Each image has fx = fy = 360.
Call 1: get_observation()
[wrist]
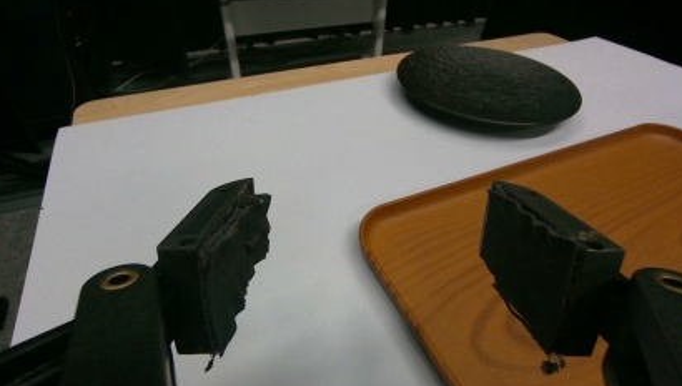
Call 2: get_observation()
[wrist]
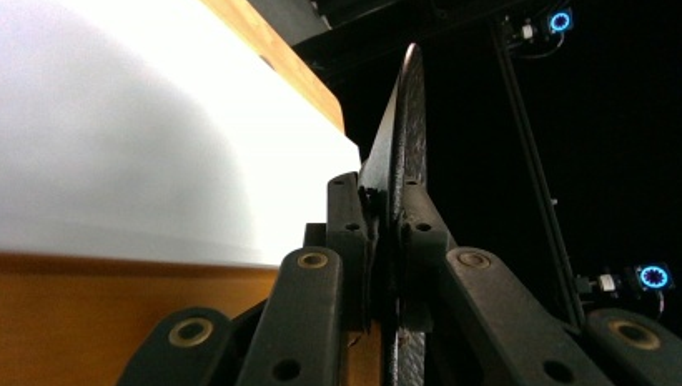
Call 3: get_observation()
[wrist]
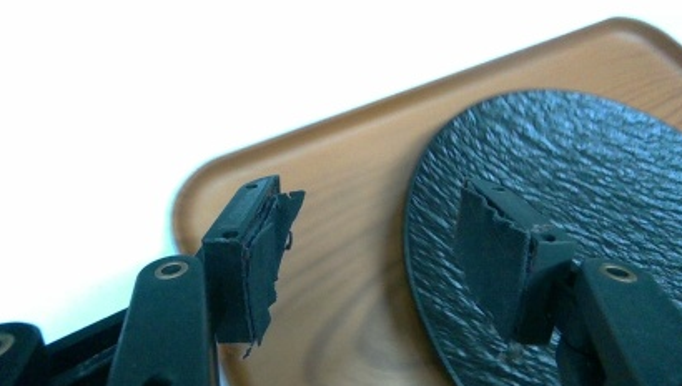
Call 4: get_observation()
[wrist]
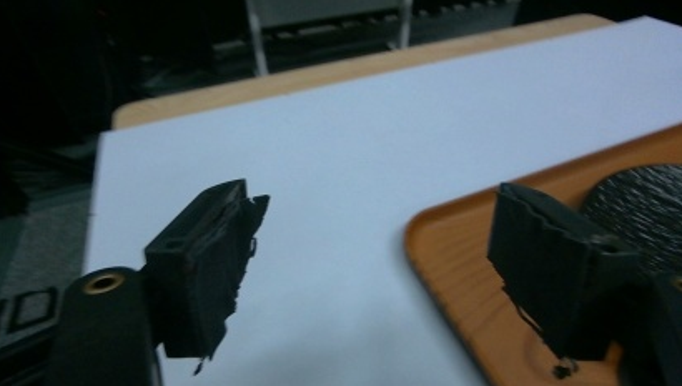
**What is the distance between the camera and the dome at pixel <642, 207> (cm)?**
25.9 centimetres.

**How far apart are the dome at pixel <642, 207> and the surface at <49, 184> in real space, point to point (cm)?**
160.5 centimetres.

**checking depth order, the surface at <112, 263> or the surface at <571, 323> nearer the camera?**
The surface at <571, 323>.

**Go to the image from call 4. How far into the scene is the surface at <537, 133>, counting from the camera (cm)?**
35.9 centimetres.

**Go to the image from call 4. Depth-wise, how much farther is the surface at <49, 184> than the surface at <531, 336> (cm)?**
105.3 centimetres.

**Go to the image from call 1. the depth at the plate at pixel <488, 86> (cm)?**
44.8 centimetres.

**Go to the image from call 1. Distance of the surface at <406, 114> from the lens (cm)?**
40.5 centimetres.

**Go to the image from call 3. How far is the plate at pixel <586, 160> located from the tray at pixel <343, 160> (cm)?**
14.6 centimetres.

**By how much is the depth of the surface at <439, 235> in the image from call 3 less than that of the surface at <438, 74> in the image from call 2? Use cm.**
113.0 centimetres.

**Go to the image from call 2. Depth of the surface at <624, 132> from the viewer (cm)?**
110.4 centimetres.

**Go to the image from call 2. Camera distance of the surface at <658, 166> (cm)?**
104.9 centimetres.

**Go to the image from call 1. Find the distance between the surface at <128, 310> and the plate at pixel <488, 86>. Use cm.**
47.1 centimetres.

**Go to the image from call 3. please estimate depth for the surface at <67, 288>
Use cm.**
16.3 centimetres.

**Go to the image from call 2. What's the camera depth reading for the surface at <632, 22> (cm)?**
117.6 centimetres.

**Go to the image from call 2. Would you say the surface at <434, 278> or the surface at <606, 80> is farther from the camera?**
The surface at <606, 80>.

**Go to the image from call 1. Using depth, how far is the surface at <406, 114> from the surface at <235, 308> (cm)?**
35.4 centimetres.

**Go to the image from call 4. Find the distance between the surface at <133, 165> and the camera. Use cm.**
33.6 centimetres.

